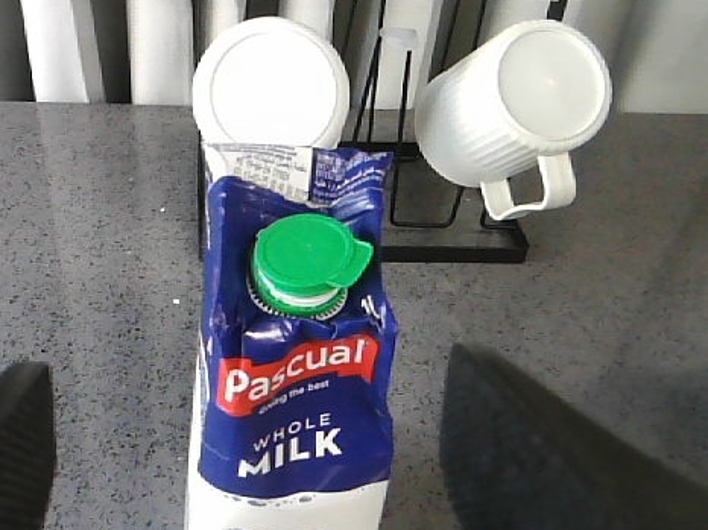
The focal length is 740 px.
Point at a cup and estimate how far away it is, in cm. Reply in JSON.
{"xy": [526, 99], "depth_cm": 40.6}
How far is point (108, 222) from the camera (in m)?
0.518
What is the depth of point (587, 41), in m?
0.413
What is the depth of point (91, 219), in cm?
52.0
